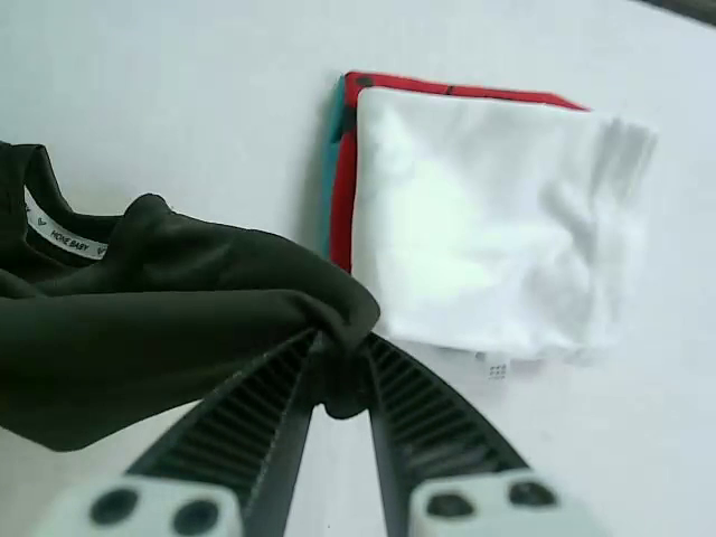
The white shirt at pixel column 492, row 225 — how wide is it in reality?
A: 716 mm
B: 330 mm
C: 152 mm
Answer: C
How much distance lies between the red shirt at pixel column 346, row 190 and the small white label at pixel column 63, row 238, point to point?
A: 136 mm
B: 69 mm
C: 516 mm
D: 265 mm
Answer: A
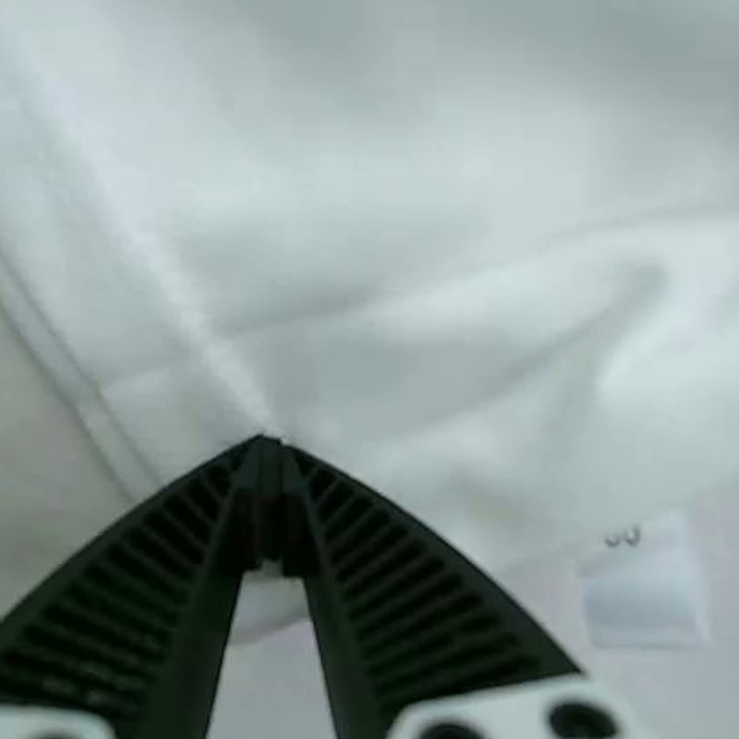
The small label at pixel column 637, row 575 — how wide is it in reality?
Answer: 19 mm
